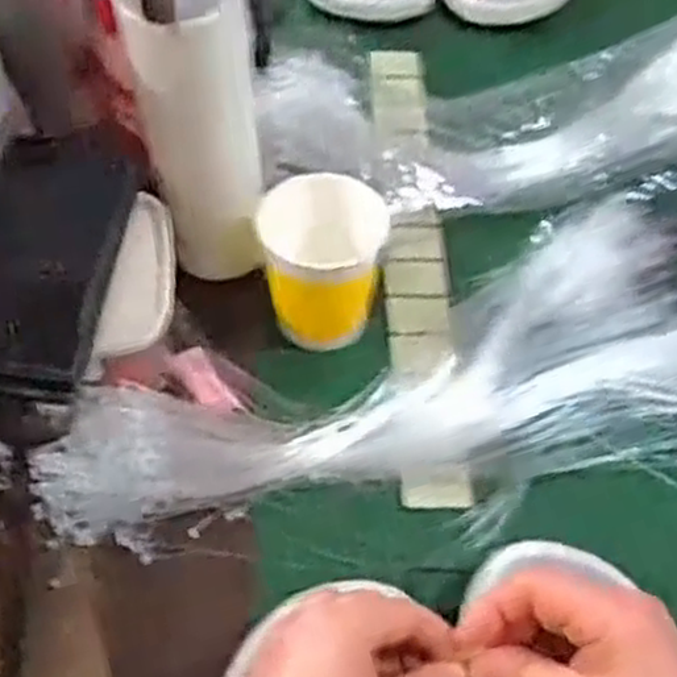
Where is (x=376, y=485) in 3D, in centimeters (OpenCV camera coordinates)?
(2.1, 8.2, 54.1)

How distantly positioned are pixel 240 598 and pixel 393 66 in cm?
45.1

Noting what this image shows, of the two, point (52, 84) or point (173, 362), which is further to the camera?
point (52, 84)

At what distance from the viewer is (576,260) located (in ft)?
2.094

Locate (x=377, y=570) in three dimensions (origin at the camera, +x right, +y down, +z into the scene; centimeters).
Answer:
(2.1, 12.5, 52.3)

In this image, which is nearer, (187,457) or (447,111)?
(187,457)

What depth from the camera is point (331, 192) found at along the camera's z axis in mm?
575

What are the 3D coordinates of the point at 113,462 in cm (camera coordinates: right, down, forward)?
(-12.1, 6.8, 53.0)

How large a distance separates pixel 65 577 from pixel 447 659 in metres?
0.211

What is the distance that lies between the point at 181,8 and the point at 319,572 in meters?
0.287

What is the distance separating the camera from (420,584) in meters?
0.525

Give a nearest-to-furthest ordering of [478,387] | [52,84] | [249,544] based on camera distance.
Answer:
1. [249,544]
2. [478,387]
3. [52,84]

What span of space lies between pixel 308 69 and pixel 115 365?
269 millimetres

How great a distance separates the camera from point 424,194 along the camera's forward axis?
646mm

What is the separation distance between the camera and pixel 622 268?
2.058ft

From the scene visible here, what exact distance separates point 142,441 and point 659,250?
0.348 meters

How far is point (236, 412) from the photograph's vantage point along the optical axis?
56.6 centimetres

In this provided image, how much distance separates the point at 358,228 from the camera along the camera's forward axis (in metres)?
0.578

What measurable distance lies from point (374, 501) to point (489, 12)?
43.8cm

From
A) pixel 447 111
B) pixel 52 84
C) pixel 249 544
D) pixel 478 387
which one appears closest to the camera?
pixel 249 544

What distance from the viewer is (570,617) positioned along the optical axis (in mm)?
397

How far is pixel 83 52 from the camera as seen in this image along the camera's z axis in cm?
64.2
